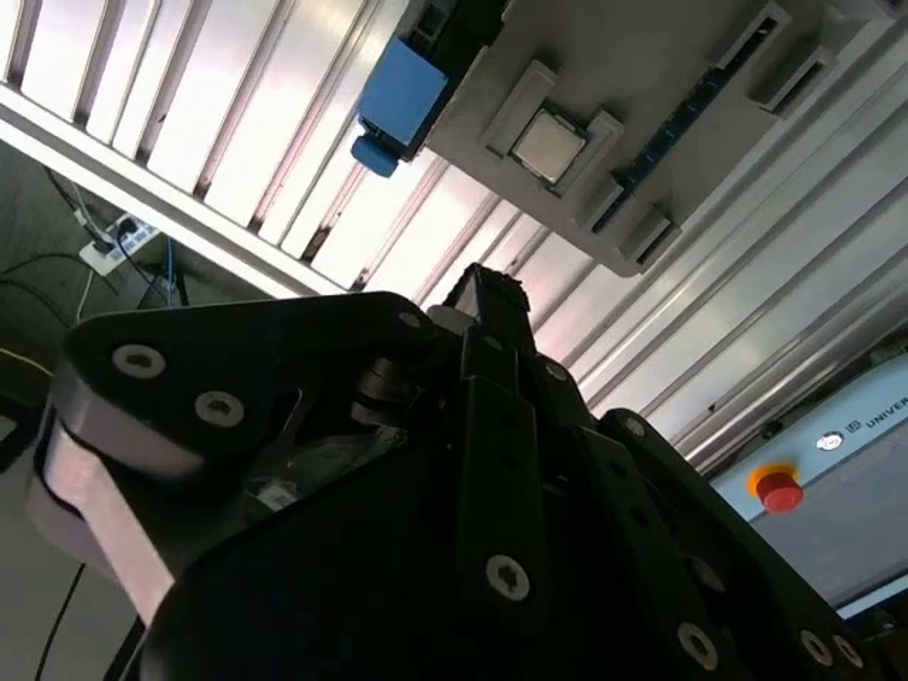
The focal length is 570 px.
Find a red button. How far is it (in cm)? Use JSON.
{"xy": [781, 493], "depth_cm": 40.2}
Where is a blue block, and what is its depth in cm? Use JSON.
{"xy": [405, 85], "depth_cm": 18.0}
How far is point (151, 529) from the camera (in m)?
0.065
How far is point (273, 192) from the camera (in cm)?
36.9
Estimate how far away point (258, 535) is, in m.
0.063
